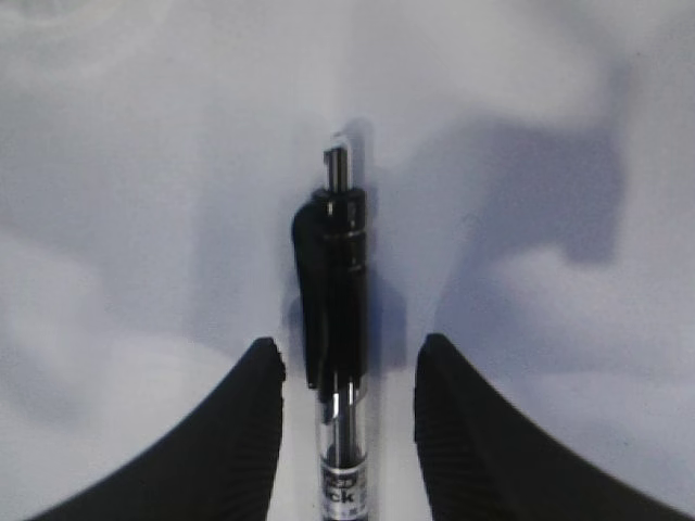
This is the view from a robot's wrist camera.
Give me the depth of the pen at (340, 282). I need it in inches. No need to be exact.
Roughly 4 inches
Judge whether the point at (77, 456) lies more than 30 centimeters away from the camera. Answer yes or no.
No
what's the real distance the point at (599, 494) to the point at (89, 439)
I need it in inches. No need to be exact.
Roughly 5 inches
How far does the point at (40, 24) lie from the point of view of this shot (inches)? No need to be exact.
Roughly 4 inches
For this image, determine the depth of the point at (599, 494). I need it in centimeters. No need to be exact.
Roughly 6 centimeters
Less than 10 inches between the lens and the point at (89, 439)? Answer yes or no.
Yes
